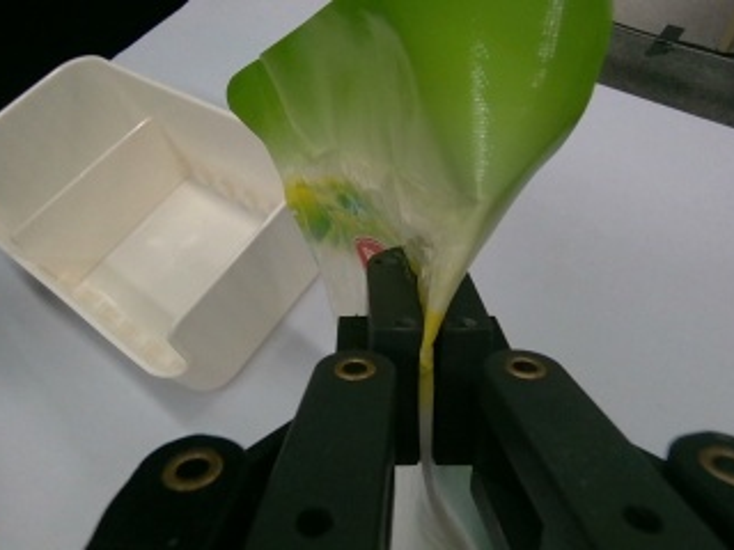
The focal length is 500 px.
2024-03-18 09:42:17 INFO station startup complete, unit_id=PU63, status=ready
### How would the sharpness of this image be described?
Somewhat soft, with limited fine detail

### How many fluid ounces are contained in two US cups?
Two US cups contain 16 US fluid ounces.

### How much farther off is the spot at (1, 65) than the spot at (264, 216) (millimetres)?
505 millimeters

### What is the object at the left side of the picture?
An empty cream plastic container

### Give the 3D distance separating the tray at (69, 147) and the spot at (168, 74). [millimetres]
159 millimeters

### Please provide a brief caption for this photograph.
Robotic gripper holding a green plastic package

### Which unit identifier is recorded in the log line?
The recorded unit identifier is PU63.

### Let me know the depth of the tray at (69, 147). [millimetres]
382 millimeters

